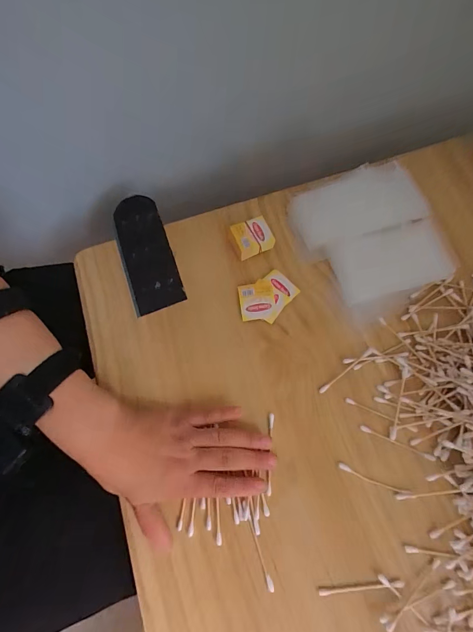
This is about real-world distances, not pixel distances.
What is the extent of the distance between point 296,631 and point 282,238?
1.244ft

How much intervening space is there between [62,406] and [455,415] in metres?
0.348

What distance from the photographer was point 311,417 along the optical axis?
1.051 feet

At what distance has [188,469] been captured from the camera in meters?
0.282

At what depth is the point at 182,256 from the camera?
1.299ft

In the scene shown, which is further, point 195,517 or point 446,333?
point 446,333

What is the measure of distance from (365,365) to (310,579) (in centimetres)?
19.8

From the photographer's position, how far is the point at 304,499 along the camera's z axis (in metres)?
0.296

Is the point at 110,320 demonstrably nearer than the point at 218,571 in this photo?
No

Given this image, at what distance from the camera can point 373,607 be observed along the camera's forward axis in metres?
0.263

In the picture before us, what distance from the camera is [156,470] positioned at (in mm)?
275

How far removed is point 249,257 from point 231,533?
28.3 cm

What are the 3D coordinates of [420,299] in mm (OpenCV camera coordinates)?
(208, -18, 361)

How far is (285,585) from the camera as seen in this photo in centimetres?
27.2

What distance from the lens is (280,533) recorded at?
0.940 ft

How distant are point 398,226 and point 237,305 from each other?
213 millimetres

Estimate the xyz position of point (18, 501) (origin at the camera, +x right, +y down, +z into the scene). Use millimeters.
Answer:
(-203, 173, 300)

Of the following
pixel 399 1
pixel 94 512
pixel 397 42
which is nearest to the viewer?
pixel 399 1

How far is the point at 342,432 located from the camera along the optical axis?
1.037 feet

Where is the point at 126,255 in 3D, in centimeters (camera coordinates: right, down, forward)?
(-13.3, -7.3, 38.6)

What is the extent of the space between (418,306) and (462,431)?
0.132 metres

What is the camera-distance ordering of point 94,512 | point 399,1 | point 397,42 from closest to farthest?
point 399,1 → point 397,42 → point 94,512

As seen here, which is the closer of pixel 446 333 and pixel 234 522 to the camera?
pixel 234 522
